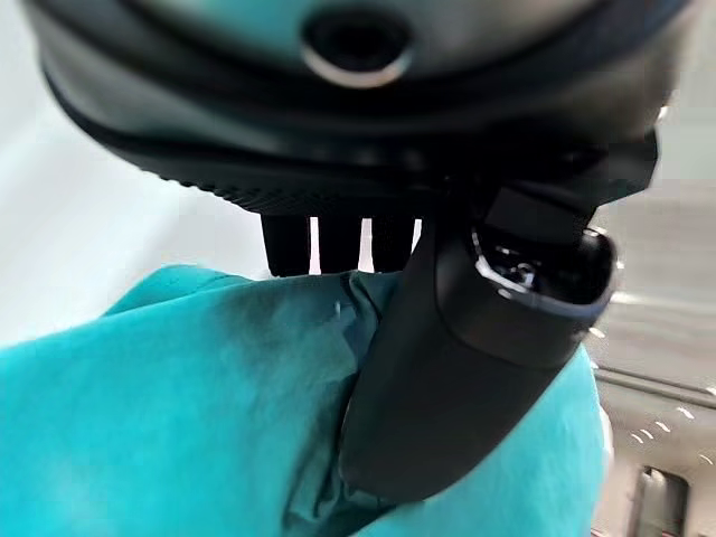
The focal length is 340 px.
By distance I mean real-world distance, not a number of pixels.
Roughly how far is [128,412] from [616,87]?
0.13 m

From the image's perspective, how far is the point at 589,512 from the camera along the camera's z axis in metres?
0.11

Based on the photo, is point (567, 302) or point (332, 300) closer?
point (567, 302)

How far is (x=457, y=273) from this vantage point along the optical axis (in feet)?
0.20

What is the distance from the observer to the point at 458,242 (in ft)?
0.20

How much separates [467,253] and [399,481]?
0.07 m

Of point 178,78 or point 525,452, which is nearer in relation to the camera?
point 178,78

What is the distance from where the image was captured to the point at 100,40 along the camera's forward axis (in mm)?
41

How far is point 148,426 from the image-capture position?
0.09m

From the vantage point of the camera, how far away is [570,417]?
10.8 centimetres

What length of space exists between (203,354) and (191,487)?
0.113ft

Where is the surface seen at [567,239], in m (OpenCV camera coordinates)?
(0.037, -0.008, 0.066)

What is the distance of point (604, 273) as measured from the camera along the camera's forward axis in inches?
2.58

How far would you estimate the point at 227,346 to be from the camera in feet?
0.34

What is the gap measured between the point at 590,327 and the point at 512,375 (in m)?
0.02

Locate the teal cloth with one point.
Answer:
(169, 415)

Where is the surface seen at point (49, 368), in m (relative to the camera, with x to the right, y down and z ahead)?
(-0.086, 0.023, 0.090)

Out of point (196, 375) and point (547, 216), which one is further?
point (196, 375)
